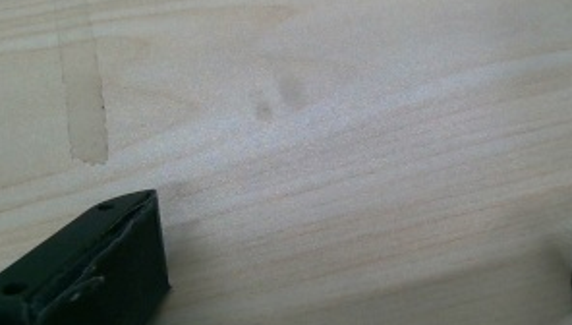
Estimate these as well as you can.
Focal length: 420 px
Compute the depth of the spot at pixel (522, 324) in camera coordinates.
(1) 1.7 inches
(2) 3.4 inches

(2)

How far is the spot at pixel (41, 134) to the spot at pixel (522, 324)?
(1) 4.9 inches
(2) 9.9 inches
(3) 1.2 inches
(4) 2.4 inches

(1)

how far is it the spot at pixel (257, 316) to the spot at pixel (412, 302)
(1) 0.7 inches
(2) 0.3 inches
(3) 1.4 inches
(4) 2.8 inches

(3)

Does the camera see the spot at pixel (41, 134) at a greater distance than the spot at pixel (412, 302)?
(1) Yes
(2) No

(1)

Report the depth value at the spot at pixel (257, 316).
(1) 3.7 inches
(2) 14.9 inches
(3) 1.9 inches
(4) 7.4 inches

(1)

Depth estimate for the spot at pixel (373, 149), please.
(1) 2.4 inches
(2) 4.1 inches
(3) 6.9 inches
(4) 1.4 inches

(2)

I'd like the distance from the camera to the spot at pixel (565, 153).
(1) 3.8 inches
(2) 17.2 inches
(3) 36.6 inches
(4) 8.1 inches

(1)

